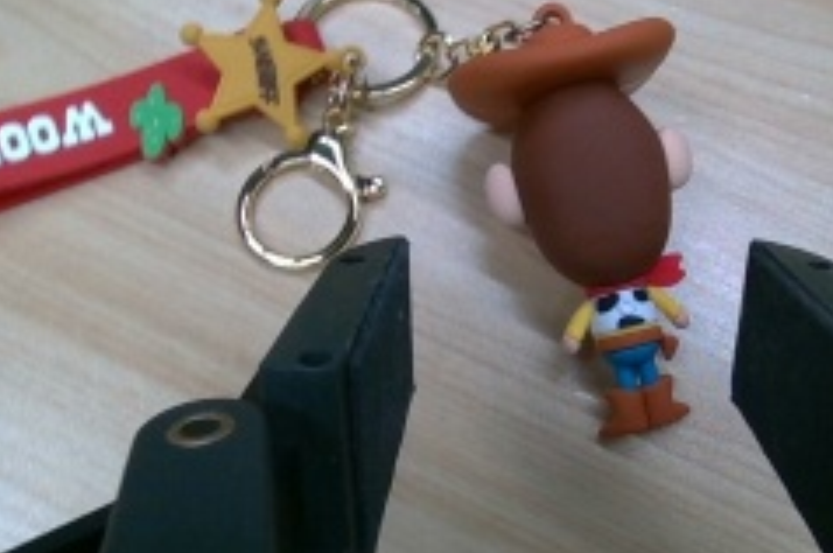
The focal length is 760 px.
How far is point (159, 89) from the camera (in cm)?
14.6
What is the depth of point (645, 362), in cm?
13.0
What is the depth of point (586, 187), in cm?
12.4
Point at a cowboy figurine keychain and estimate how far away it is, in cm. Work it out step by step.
Pixel: (544, 85)
Endpoints: (554, 4), (606, 435)
Size in the image = √((606 − 554)² + (435 − 4)²) = 434 px
Physical size ≈ 7.7 cm
Distance = focal length × physical size ÷ size in the image = 760 × 7.7 ÷ 434 = 13.5 cm
